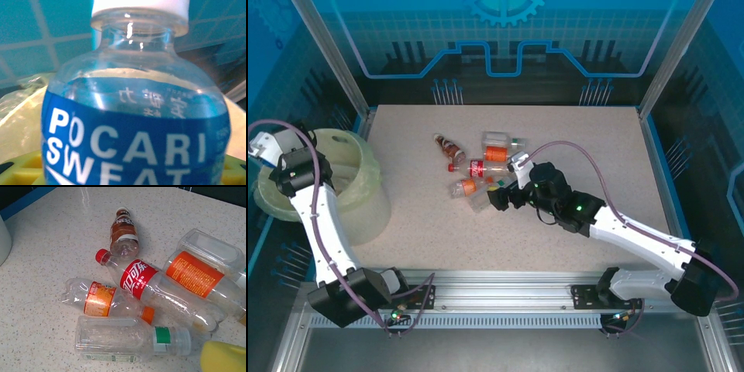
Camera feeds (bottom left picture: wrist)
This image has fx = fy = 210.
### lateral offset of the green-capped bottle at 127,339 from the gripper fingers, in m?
right 0.046

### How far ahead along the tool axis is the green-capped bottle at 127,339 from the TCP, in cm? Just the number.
15.7

